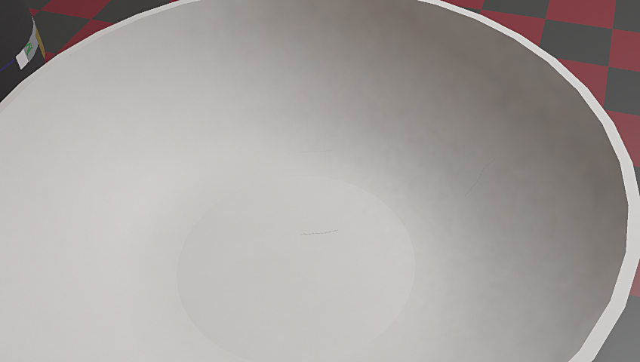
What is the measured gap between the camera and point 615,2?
30.9 centimetres

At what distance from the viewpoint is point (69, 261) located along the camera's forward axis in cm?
19.8

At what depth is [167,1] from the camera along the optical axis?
32.5cm

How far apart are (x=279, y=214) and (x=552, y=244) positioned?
0.274ft

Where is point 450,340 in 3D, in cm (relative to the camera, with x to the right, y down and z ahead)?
(3.4, 4.2, 18.4)

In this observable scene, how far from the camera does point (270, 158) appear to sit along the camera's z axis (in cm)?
24.1

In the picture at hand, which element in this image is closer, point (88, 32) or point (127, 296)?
point (127, 296)

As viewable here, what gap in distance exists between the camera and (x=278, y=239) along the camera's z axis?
21.7 cm

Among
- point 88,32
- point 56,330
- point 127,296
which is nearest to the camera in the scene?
point 56,330

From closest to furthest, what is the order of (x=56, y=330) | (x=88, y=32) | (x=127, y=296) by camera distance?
(x=56, y=330), (x=127, y=296), (x=88, y=32)

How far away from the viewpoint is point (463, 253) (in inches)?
8.14

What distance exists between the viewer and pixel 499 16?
0.305m

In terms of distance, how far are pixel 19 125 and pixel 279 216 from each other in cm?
8.1

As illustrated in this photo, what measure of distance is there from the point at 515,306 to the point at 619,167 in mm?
43

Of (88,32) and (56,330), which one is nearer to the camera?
(56,330)

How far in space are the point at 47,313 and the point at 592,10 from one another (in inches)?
9.85

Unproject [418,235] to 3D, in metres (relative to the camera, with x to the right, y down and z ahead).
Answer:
(0.030, 0.017, 0.215)

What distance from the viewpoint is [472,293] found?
19.4 cm

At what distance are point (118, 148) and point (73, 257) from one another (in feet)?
0.138

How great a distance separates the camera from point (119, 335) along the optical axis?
0.617 feet

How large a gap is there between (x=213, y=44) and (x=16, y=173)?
79mm

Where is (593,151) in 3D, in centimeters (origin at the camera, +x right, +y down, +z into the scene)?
(7.2, -0.8, 18.5)

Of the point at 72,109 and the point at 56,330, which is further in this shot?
the point at 72,109
